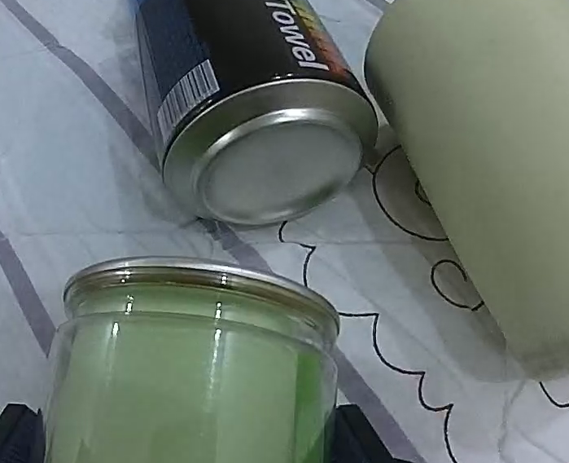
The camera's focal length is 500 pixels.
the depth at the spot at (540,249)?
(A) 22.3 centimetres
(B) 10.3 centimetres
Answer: (B)
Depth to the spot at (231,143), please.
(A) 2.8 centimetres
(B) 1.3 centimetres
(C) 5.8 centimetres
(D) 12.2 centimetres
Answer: (D)
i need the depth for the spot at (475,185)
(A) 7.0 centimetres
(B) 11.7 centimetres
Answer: (B)
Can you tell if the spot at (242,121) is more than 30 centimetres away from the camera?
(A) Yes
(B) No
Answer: (B)
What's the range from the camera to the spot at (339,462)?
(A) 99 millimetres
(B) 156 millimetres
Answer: (A)
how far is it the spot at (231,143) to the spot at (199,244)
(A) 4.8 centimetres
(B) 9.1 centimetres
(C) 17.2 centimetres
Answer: (A)
